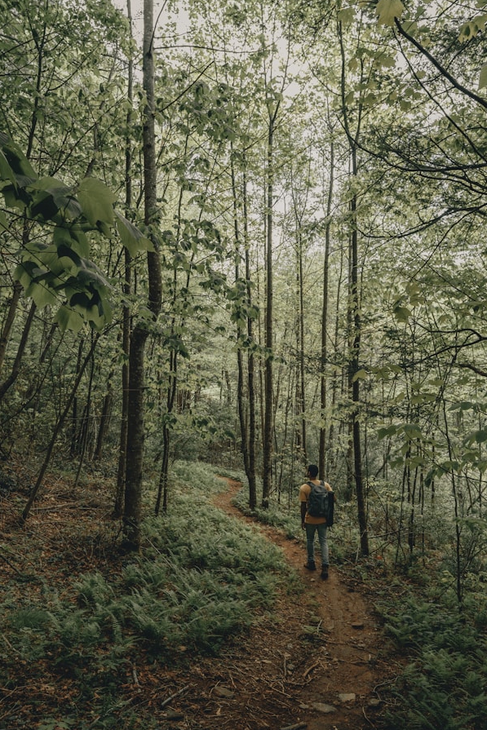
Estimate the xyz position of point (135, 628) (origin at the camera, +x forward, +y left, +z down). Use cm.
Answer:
(501, 150, 365)

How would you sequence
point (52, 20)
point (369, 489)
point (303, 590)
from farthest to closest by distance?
1. point (369, 489)
2. point (303, 590)
3. point (52, 20)

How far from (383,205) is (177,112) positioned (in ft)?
12.9

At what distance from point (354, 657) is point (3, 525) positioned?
686 cm

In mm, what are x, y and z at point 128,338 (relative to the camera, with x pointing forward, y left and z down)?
(9679, 2839, -584)

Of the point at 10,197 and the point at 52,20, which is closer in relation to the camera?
the point at 10,197

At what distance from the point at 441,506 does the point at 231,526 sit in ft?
29.1

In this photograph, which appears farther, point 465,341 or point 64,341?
point 64,341

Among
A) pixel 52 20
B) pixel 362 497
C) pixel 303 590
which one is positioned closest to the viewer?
pixel 52 20

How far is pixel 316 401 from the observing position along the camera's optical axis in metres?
26.6

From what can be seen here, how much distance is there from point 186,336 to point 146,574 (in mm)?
4435

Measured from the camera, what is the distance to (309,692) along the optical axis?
444 centimetres

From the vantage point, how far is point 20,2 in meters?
5.80

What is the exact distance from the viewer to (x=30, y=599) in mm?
5377

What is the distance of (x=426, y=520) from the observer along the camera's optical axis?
462 inches

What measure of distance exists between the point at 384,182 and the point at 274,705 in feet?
26.8

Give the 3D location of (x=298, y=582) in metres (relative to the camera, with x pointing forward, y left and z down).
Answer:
(7.70, -1.15, 4.61)

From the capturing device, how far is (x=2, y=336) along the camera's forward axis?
23.3 ft

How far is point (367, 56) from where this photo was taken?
3.73m

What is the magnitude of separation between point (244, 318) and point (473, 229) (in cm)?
394

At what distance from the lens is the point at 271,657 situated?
505 cm

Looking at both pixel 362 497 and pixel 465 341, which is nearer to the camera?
pixel 465 341

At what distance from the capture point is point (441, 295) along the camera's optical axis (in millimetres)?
4644
